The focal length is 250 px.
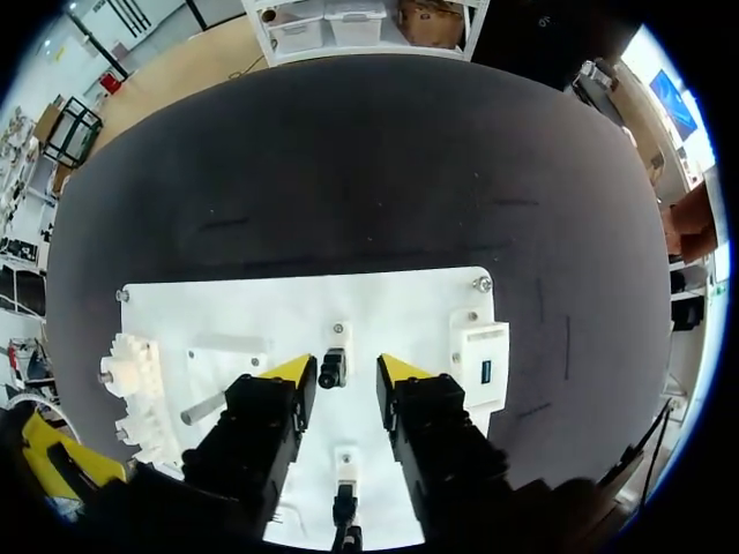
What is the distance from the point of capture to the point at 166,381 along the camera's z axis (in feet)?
0.430

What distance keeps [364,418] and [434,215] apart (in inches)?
5.17

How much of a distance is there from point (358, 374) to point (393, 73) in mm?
245

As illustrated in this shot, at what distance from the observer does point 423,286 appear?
0.134 metres

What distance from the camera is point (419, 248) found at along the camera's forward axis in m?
0.143

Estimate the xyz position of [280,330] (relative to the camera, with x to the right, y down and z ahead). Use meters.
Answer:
(-0.044, 0.035, 0.134)

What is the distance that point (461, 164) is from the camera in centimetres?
15.1

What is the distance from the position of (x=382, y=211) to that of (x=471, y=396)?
0.119m

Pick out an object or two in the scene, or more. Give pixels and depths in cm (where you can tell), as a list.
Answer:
- small black plug [331,367]: 9.0 cm
- white socket block [480,367]: 10.4 cm
- white gear block [127,369]

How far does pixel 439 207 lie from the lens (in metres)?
0.146

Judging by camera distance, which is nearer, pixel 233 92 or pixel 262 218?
pixel 262 218

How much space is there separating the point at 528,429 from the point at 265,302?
8.26 inches

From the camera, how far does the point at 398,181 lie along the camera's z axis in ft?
0.493

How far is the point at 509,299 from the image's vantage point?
13.5cm

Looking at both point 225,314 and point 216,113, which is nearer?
point 225,314

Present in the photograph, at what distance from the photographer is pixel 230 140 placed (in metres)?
0.164

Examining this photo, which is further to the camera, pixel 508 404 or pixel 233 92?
pixel 233 92

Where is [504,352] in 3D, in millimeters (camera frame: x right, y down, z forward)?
(76, 43, 104)
